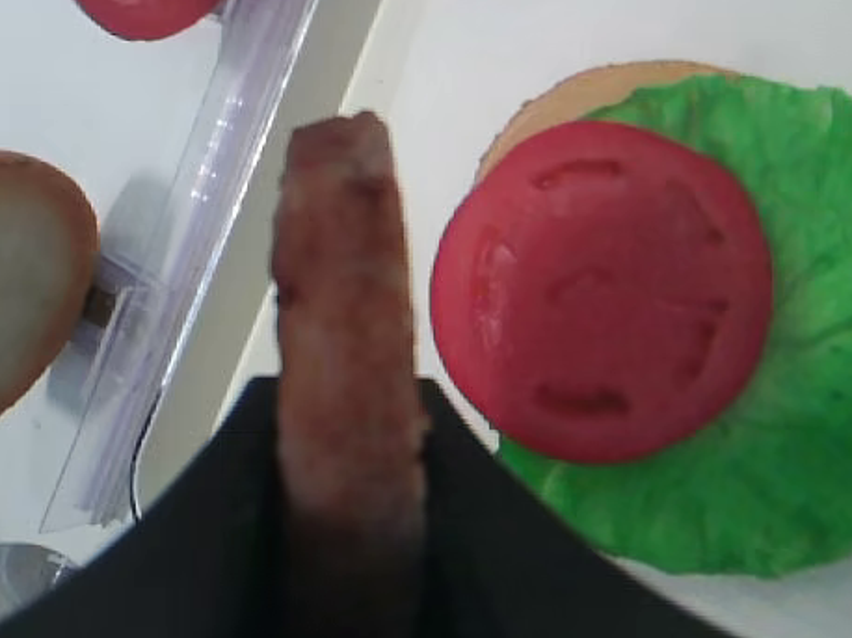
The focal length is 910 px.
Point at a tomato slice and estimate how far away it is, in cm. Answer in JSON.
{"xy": [601, 281], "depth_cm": 22.0}
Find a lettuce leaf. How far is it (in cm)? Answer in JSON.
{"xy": [815, 465], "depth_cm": 21.0}
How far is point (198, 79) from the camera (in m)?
0.317
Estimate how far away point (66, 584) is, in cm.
7.2
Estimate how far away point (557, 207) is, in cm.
22.5
